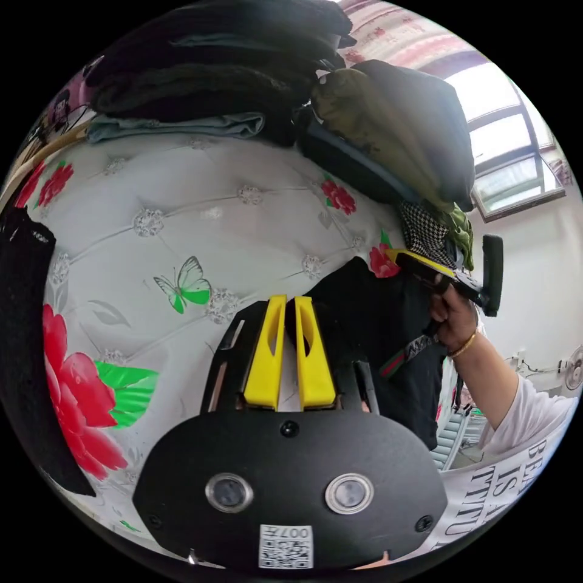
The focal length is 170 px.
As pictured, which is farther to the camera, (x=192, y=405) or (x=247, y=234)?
(x=247, y=234)

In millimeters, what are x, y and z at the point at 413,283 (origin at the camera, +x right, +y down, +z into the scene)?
(289, -30, 349)

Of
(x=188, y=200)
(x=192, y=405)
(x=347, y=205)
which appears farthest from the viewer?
(x=347, y=205)

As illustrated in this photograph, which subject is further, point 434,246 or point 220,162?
point 434,246

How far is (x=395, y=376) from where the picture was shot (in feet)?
0.857

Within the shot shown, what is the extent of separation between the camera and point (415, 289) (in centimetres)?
35.1

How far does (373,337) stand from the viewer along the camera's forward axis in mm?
248

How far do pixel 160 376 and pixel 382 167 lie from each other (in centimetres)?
44.8

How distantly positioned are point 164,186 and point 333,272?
0.803 feet

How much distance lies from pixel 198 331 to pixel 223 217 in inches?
4.88

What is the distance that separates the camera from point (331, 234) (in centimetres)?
25.1

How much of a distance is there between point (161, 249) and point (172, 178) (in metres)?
0.097

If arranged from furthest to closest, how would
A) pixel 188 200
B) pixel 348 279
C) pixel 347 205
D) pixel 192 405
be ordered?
pixel 347 205, pixel 348 279, pixel 188 200, pixel 192 405

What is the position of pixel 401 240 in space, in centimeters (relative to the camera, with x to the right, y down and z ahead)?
(29.1, -14.9, 38.7)

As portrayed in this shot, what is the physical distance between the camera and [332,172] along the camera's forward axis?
288mm

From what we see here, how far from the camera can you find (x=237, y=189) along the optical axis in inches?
7.30

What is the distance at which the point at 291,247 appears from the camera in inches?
8.26

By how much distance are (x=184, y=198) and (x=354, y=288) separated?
248mm

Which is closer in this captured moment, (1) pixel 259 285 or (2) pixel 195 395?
(2) pixel 195 395

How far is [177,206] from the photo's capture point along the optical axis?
14.6 centimetres

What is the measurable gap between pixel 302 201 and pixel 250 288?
0.523 feet

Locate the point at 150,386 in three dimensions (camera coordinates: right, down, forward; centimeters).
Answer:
(-12.8, 8.1, 10.9)

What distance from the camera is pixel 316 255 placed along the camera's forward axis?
22.7 cm
